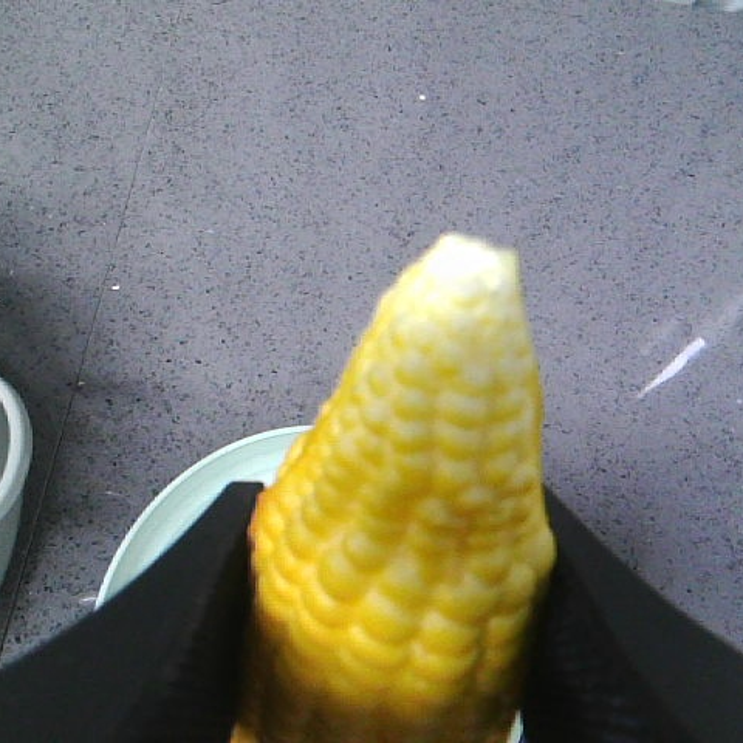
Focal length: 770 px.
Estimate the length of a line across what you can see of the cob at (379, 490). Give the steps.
True size ≈ 3.3 cm
Edges: (275, 482), (542, 504)
Size in pixels = √((542 − 275)² + (504 − 482)²) = 268 px
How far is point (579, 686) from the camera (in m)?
0.081
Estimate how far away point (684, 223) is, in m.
0.479
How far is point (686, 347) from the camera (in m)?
0.448
